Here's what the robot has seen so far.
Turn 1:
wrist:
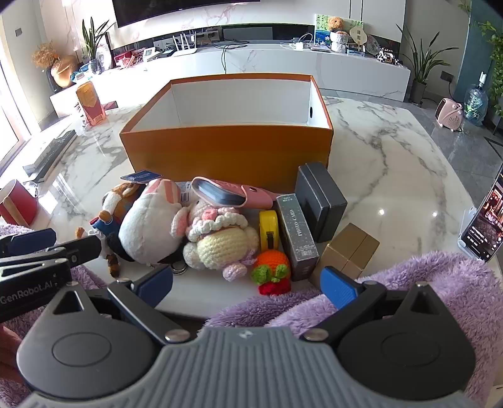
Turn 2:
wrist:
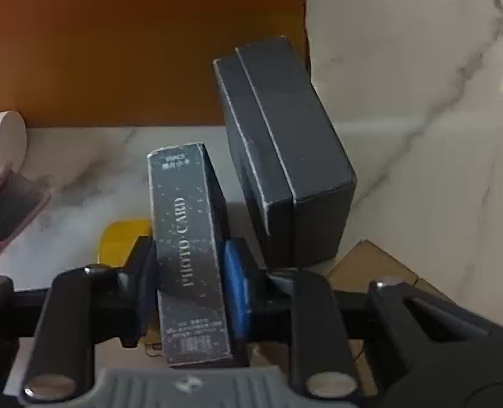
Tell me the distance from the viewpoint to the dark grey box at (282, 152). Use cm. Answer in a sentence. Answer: The dark grey box at (282, 152) is at a depth of 16.5 centimetres.
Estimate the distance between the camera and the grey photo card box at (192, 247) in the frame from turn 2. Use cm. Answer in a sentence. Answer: From where the picture was taken, the grey photo card box at (192, 247) in the frame from turn 2 is about 15.4 centimetres away.
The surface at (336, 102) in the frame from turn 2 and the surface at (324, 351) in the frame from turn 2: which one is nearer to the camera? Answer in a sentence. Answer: In the depth comparison of the surface at (336, 102) in the frame from turn 2 and the surface at (324, 351) in the frame from turn 2, the closer one is the surface at (324, 351) in the frame from turn 2.
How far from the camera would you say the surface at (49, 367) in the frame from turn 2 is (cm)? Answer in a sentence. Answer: The camera sees the surface at (49, 367) in the frame from turn 2 at a depth of 6.2 centimetres.
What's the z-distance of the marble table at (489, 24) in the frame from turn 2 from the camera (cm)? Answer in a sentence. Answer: The camera's distance to the marble table at (489, 24) in the frame from turn 2 comes out to 27.9 centimetres.
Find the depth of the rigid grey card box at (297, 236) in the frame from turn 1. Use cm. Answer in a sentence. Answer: From where the picture was taken, the rigid grey card box at (297, 236) in the frame from turn 1 is about 24.0 centimetres away.
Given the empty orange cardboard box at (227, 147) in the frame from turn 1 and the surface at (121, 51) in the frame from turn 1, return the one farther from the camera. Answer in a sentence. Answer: Of the empty orange cardboard box at (227, 147) in the frame from turn 1 and the surface at (121, 51) in the frame from turn 1, the camera is farther from the surface at (121, 51) in the frame from turn 1.
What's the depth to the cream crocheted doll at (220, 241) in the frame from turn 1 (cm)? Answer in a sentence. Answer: The camera is separated from the cream crocheted doll at (220, 241) in the frame from turn 1 by 22.5 centimetres.
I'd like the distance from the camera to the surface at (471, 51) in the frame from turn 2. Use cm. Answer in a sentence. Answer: Relative to the camera, the surface at (471, 51) in the frame from turn 2 sits at a depth of 27.0 centimetres.
